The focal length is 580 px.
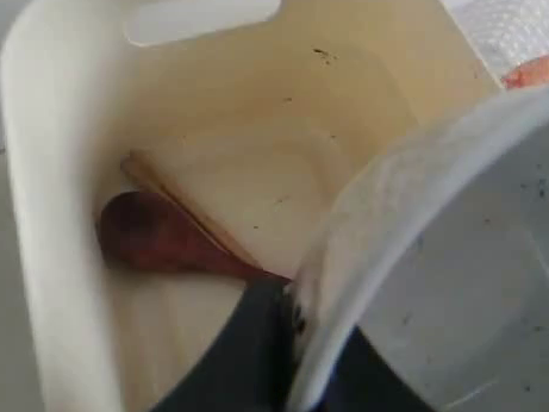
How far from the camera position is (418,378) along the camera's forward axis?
0.15 meters

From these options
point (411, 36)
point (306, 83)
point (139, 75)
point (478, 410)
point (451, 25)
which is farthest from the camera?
point (306, 83)

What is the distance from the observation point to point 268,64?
1.077ft

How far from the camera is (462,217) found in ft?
0.46

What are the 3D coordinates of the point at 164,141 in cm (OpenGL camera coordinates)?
(-6.6, 3.9, -35.2)

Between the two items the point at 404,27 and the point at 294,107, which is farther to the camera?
the point at 294,107

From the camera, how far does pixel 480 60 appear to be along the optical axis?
229mm

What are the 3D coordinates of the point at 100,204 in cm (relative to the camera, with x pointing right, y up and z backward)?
(-9.7, 0.1, -33.1)

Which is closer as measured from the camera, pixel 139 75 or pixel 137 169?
pixel 139 75

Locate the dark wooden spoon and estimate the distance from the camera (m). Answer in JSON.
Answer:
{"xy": [154, 243], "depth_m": 0.317}

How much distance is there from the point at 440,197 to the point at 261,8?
27.0 centimetres

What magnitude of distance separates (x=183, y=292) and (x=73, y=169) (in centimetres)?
8.8

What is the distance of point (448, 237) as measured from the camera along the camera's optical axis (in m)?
0.14

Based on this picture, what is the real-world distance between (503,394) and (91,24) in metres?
0.21

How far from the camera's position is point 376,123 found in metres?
0.32

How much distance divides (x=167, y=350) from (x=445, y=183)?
0.26 m

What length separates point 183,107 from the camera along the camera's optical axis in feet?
1.10

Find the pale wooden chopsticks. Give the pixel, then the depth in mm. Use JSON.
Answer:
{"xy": [187, 207], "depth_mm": 338}

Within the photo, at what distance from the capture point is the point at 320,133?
14.49 inches
